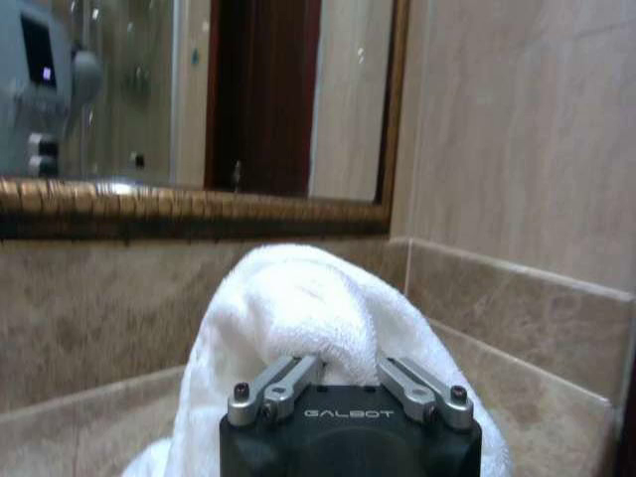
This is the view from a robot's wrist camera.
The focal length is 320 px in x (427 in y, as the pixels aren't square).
[request] What is the distance between the spot at [439, 259] and the spot at [343, 191], measured point to point in centimetres?
[reply] The spot at [343, 191] lies at a distance from the spot at [439, 259] of about 27.4 cm.
[request] How much more remote from the camera is the spot at [343, 191] than the spot at [89, 345] in centimetres?
[reply] The difference in camera distance, the spot at [343, 191] minus the spot at [89, 345], is 47.7 cm.
[request] Of the spot at [439, 259] and the spot at [513, 436], which one is farther from the camera?
[reply] Between the spot at [513, 436] and the spot at [439, 259], the greater distance from the camera belongs to the spot at [439, 259].
